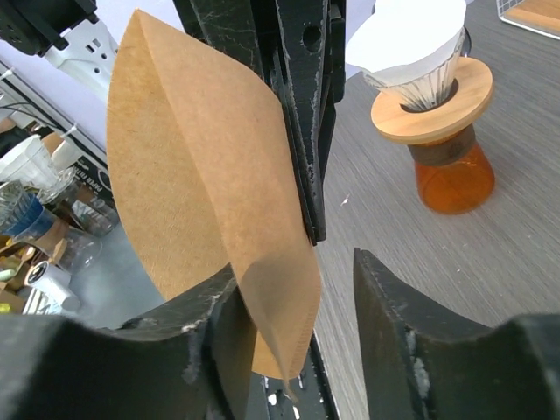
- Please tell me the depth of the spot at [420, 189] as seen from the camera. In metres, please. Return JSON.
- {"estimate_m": 0.443}
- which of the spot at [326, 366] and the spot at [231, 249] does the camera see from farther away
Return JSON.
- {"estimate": "spot at [326, 366]"}
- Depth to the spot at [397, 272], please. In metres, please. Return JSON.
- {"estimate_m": 0.423}
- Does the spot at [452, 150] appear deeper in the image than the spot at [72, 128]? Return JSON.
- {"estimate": false}
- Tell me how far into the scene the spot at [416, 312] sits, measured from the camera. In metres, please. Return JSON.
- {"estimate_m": 0.079}
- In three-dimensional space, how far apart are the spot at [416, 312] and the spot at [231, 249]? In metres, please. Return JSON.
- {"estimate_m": 0.051}
